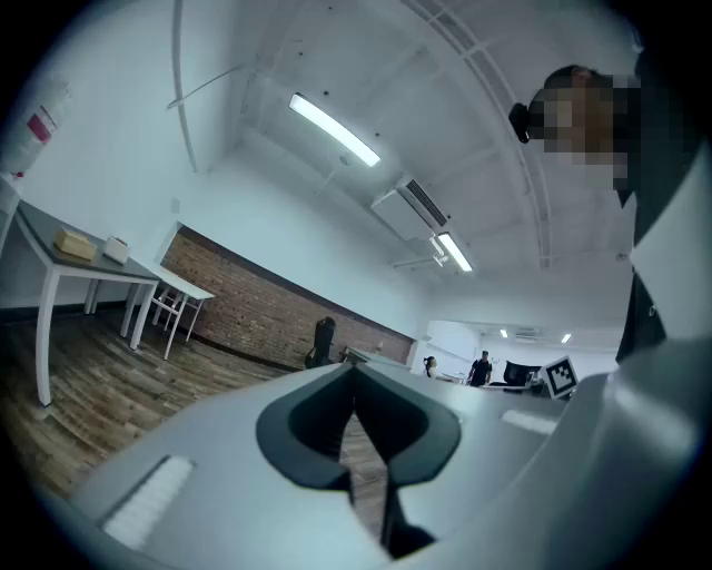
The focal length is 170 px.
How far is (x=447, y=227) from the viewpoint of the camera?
2.337 meters

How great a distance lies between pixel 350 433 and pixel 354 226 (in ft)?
9.701

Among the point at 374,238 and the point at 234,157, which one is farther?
the point at 374,238

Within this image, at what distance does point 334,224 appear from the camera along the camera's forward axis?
269.7 cm

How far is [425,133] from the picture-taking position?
4.678 feet

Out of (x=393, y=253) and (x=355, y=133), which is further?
(x=393, y=253)

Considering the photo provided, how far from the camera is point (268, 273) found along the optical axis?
2241 millimetres

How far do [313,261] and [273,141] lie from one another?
183.3 cm

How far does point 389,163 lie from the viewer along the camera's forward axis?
184.6cm

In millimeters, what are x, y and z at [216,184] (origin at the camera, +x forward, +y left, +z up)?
(1708, 1836, 1350)

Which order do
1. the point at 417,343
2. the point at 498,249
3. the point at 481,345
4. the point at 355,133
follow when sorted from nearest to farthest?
the point at 355,133, the point at 498,249, the point at 417,343, the point at 481,345

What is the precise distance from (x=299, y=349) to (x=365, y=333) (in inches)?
48.28

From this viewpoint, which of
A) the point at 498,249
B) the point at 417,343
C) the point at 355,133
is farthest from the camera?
the point at 417,343

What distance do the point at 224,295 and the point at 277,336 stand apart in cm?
94.1

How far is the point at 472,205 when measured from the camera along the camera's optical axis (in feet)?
6.582

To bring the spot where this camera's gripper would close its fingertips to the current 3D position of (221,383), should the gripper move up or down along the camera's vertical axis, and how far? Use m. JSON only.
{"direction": "down", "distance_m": 0.896}

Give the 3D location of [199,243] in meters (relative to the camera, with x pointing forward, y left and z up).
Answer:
(1.724, 1.993, 0.533)

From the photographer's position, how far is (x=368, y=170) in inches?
80.59

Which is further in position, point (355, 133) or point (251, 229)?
point (251, 229)

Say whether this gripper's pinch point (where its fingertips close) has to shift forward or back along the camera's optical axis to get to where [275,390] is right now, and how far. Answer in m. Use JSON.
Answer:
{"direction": "back", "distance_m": 0.043}

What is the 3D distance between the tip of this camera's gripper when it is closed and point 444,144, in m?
2.370

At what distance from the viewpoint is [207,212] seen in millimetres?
1680

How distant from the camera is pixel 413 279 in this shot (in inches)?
148.24

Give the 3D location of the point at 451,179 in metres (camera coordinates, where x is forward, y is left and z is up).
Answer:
(1.833, -1.300, 1.378)

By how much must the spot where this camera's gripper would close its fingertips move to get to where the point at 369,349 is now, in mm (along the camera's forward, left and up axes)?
(3015, -327, -1204)

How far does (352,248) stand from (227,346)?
7.991 ft

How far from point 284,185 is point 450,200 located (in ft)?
8.113
